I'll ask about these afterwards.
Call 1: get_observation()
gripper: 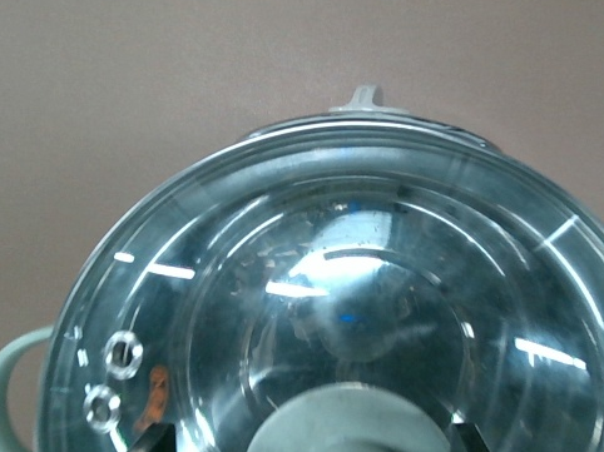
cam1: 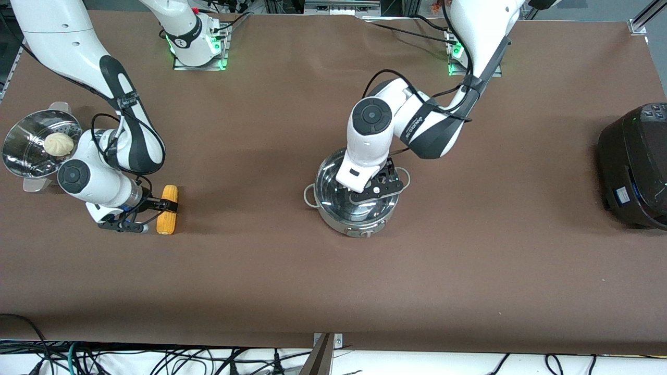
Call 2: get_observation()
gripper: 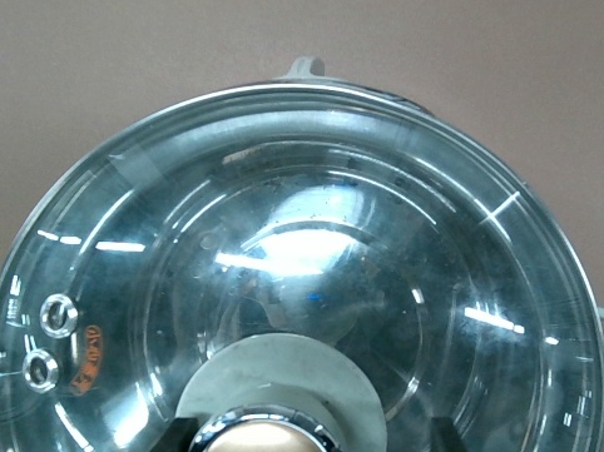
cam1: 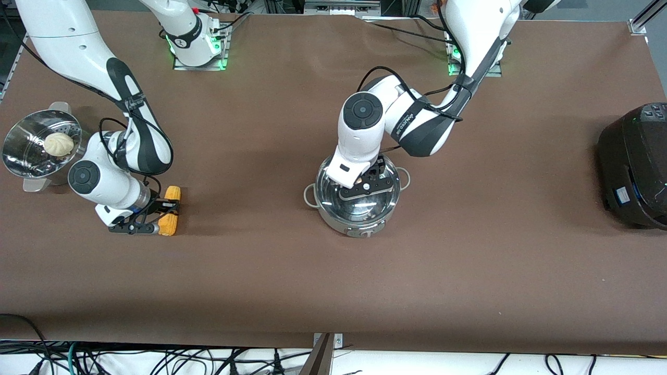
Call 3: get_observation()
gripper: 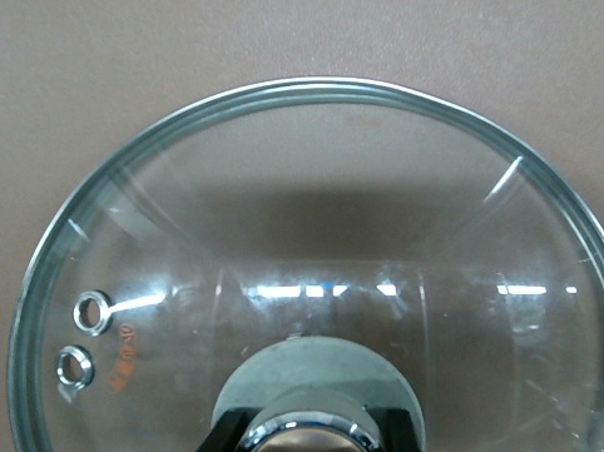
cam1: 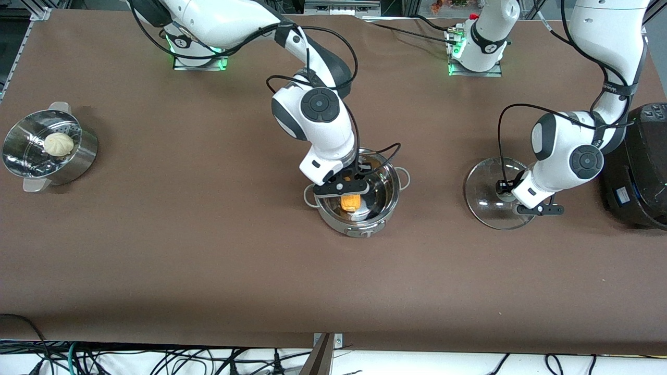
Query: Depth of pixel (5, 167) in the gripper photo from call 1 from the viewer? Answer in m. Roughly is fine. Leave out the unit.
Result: 0.33
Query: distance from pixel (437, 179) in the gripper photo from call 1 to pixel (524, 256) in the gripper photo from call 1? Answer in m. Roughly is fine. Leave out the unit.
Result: 0.05
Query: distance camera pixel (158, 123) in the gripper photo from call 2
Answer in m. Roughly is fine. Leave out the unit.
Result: 0.18
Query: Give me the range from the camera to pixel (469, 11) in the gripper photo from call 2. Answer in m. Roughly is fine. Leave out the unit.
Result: 0.30
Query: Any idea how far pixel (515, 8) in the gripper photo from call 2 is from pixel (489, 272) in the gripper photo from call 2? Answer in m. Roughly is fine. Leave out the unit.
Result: 0.20
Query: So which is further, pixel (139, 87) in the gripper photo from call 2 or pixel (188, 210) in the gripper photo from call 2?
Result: pixel (139, 87) in the gripper photo from call 2
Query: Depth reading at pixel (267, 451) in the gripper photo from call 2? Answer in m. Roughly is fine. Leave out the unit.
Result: 0.13
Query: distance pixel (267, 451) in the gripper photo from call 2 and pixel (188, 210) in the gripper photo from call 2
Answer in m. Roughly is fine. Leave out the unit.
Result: 0.10
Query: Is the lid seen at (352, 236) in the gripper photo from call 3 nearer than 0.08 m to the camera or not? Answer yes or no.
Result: no
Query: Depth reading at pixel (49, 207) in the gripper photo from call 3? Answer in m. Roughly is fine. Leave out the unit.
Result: 0.20
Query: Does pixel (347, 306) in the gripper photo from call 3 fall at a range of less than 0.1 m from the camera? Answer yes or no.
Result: no
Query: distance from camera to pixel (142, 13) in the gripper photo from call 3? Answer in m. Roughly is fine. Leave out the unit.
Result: 0.18
